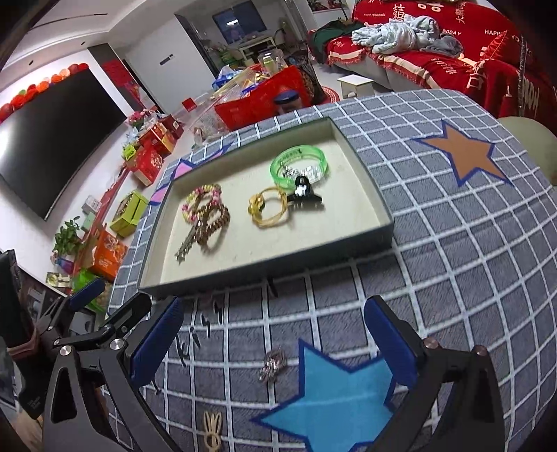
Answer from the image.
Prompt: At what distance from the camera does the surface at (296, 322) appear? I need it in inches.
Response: roughly 6.8 in

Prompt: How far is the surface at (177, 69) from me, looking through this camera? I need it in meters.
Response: roughly 3.074 m

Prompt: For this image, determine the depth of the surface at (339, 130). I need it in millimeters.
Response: roughly 244 mm

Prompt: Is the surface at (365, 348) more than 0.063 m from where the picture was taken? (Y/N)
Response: Y

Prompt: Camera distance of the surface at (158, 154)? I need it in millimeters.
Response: roughly 2129 mm

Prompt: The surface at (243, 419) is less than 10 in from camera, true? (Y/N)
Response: Y

